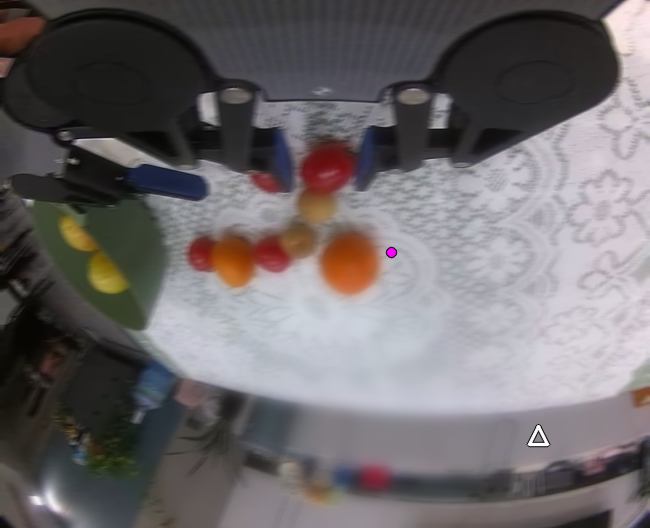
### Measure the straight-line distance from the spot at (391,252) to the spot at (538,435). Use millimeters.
1627 mm

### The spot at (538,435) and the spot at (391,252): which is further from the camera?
the spot at (538,435)

